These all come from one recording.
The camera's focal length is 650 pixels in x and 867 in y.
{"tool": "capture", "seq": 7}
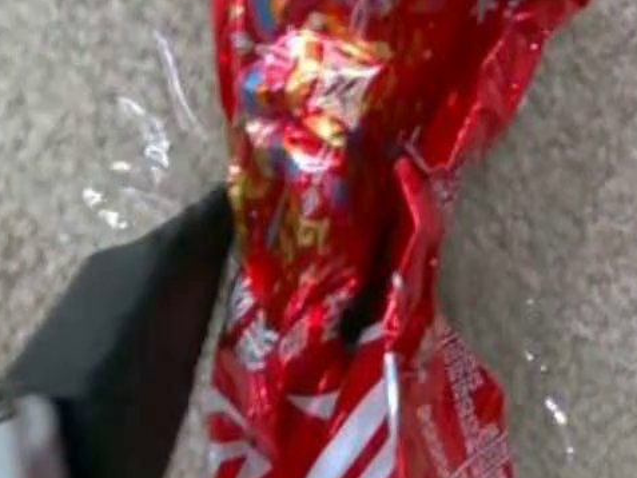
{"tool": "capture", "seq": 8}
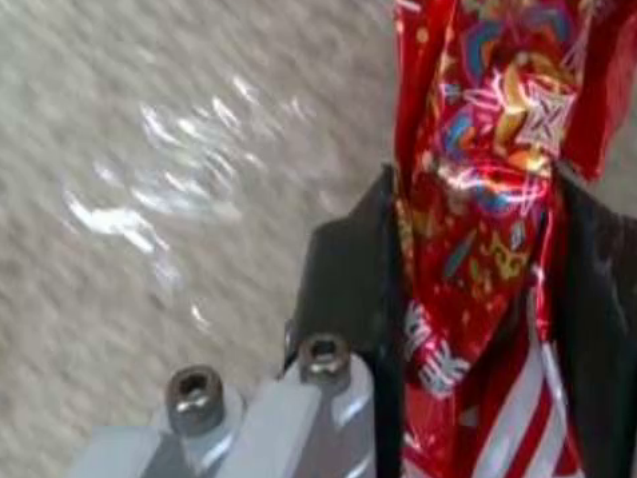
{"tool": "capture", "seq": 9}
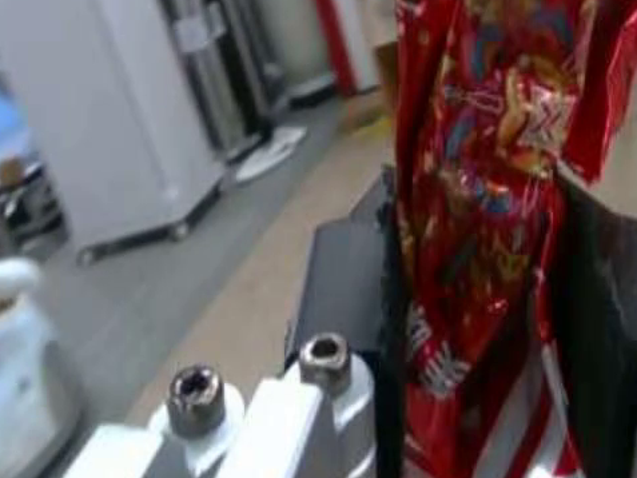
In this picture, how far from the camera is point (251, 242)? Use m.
Approximately 2.189 m.
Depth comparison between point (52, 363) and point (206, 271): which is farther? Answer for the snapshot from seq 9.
Point (206, 271).
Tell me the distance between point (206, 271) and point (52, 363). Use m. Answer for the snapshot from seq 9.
Approximately 0.563 m.
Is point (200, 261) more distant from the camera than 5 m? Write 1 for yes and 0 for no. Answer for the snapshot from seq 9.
0
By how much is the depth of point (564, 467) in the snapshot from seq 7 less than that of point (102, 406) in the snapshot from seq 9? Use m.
1.629 m.
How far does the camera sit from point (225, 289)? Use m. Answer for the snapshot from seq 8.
Approximately 0.133 m.
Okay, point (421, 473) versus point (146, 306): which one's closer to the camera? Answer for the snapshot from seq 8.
Point (421, 473).
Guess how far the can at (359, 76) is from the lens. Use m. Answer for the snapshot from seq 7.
Approximately 0.102 m.
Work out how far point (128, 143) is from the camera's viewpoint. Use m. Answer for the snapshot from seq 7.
Approximately 0.132 m.
